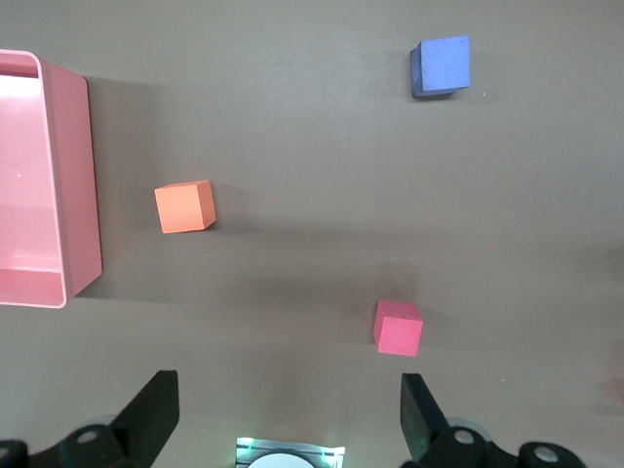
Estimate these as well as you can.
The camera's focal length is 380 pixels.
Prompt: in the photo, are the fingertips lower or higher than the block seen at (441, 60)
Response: lower

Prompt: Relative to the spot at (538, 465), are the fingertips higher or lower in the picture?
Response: higher

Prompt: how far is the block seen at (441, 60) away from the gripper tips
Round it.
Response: 44 cm

